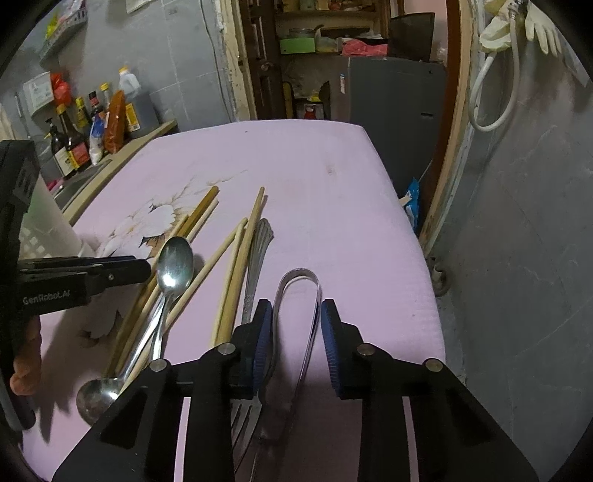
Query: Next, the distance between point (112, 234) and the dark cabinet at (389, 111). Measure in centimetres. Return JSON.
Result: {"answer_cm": 108}
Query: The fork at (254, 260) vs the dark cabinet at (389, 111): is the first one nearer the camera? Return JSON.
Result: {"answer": true}
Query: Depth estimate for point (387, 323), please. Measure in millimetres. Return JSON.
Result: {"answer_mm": 124}
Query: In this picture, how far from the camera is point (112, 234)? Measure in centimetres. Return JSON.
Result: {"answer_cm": 22}
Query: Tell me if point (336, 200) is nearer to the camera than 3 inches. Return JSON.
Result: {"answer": false}
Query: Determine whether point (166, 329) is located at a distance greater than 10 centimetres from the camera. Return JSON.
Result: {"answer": true}
